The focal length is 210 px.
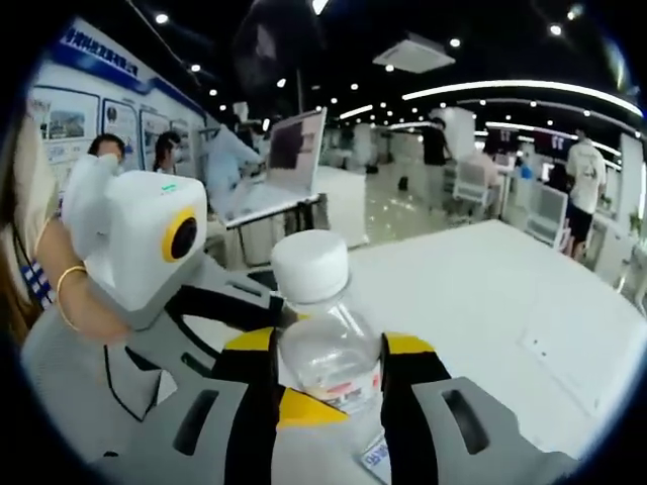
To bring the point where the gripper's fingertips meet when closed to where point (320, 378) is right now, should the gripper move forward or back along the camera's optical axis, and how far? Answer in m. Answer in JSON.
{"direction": "back", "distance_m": 0.037}

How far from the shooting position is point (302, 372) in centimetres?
9.2

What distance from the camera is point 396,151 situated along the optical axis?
3.89 meters

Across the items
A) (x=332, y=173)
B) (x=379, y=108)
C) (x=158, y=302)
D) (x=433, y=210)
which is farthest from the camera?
(x=379, y=108)

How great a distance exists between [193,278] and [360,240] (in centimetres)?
205.0

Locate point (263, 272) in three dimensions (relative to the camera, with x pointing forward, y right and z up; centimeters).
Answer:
(45.1, -14.1, -7.3)

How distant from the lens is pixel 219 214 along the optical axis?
506 millimetres

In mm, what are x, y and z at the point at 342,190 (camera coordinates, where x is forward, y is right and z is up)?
(1892, 130, 437)

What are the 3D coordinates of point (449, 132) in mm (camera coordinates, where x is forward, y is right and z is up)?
(2595, 1852, 1621)

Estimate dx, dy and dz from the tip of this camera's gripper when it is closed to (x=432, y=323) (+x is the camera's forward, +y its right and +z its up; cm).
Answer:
(19.0, 16.9, -9.1)

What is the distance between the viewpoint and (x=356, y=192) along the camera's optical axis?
1.94 meters

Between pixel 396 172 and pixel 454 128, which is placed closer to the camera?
pixel 454 128

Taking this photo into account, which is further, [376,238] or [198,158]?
[198,158]

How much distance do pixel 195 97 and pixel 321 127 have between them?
165.81 inches

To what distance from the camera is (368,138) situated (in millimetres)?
4215

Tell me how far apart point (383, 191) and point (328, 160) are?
1331 millimetres

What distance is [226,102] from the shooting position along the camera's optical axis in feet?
10.86

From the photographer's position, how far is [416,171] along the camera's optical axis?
11.809 feet

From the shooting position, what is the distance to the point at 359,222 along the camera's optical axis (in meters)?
2.05

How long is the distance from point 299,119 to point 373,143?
4186 millimetres

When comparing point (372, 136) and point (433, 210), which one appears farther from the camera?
point (372, 136)

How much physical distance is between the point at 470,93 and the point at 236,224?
444.0cm

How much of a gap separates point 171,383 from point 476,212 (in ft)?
10.30

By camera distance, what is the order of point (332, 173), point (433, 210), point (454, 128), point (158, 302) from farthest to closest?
point (433, 210), point (454, 128), point (332, 173), point (158, 302)

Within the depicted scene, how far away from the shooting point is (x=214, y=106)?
3304mm

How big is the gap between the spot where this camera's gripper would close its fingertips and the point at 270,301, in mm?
56

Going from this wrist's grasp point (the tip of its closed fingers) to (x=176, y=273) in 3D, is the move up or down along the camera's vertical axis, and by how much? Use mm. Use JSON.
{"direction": "up", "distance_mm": 38}
